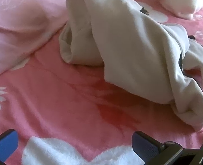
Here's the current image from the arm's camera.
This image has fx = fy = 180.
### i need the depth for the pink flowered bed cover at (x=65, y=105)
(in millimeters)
I'd estimate 288mm.

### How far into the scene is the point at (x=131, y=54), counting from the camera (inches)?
10.4in.

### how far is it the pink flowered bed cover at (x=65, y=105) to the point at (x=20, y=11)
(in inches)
About 10.3in, straight-line.

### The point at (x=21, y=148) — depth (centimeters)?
22.1cm or so.

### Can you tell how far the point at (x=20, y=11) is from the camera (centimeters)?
37.3cm from the camera.

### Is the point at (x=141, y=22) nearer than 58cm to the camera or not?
Yes

